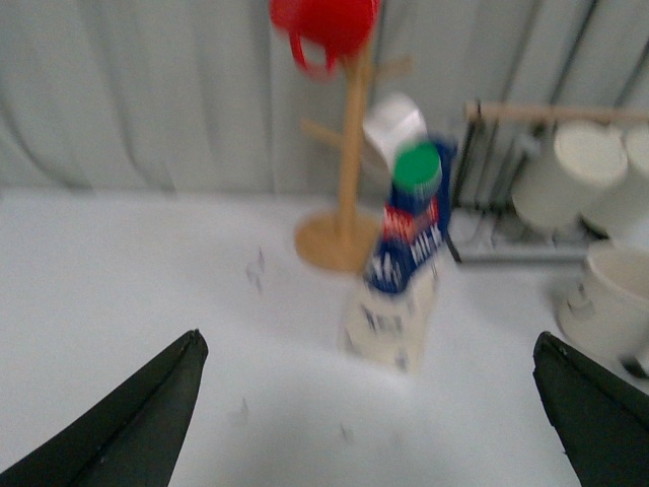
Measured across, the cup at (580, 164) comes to 76 millimetres.
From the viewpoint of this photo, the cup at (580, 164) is 400 millimetres away.
